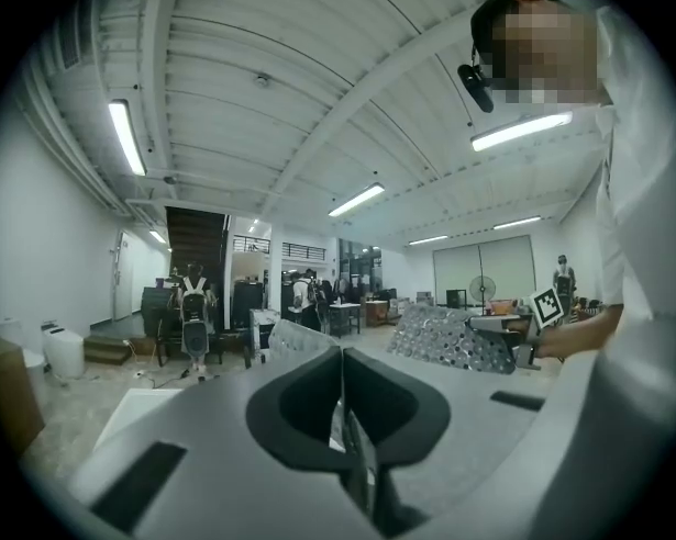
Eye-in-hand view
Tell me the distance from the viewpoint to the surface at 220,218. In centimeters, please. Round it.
319 cm
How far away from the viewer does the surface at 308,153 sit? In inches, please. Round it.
65 in
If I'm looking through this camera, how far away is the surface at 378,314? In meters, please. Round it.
5.20 m
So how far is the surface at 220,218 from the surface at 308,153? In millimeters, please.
2762 mm
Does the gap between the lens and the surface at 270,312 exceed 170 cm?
Yes
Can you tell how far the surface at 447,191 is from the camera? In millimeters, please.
2551 mm
